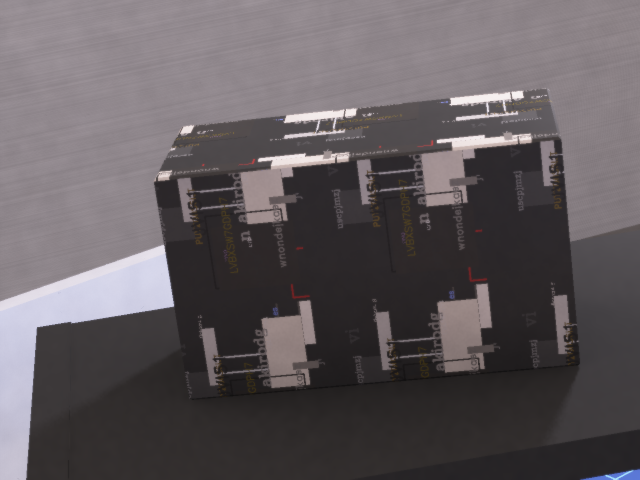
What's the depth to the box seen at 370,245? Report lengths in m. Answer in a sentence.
Seen from the camera, the box seen at 370,245 lies at a depth of 0.534 m.

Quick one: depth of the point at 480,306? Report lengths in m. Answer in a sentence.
The point at 480,306 has a depth from the camera of 0.538 m.

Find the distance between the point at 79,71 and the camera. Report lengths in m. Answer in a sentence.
From where the picture was taken, the point at 79,71 is about 3.484 m away.

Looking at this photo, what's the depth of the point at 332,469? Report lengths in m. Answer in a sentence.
The point at 332,469 lies at roughly 0.497 m from the camera.

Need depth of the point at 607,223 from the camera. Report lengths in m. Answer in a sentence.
From the lens, the point at 607,223 is about 4.039 m away.

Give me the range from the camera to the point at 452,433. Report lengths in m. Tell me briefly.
The depth at the point at 452,433 is 0.509 m.

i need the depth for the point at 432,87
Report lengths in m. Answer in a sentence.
In this image, the depth of the point at 432,87 is roughly 3.781 m.

